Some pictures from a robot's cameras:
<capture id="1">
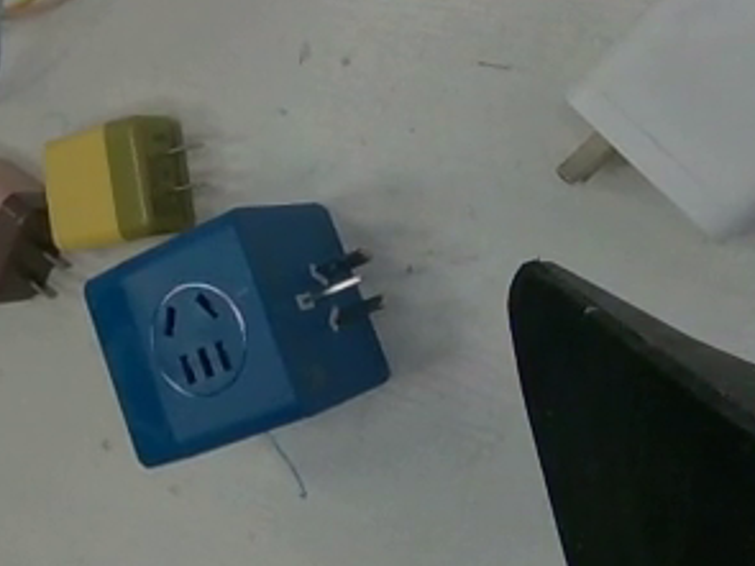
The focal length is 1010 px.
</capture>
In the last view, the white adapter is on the right.
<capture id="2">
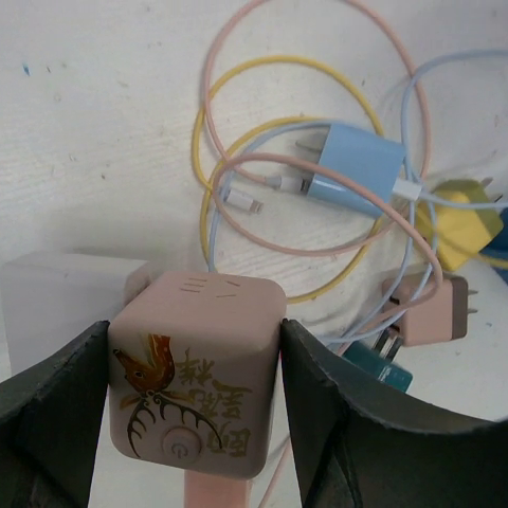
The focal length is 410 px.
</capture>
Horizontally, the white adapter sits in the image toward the left.
